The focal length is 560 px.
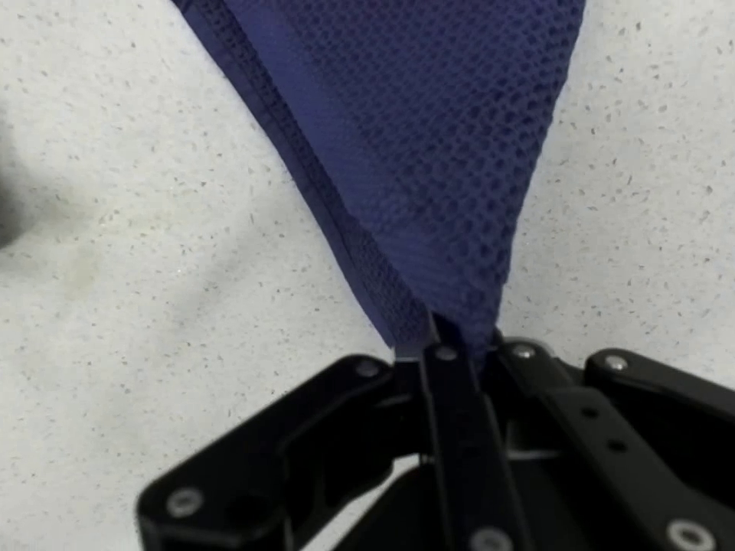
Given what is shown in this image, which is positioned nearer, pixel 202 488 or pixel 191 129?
pixel 202 488

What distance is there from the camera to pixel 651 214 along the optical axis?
266 mm

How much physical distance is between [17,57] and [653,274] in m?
0.32

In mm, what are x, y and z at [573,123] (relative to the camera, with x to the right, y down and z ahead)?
(91, -68, 251)

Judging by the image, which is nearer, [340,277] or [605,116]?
[605,116]

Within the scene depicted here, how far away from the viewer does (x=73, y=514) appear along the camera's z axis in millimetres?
369

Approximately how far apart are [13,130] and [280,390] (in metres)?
0.19

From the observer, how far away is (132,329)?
0.31 m

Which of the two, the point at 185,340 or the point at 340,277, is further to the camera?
the point at 185,340

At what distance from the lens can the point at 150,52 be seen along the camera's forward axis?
24.6cm

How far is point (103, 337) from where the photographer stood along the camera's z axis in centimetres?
31.0

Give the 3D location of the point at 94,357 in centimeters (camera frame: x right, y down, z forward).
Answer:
(-15.6, 4.7, 31.6)

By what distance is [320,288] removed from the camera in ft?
0.95

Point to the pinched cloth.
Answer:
[423,115]

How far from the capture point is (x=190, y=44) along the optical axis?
24.4cm

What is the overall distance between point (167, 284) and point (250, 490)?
8.99 inches

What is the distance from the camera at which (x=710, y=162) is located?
0.26 meters

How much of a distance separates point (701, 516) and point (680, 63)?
22.2 cm
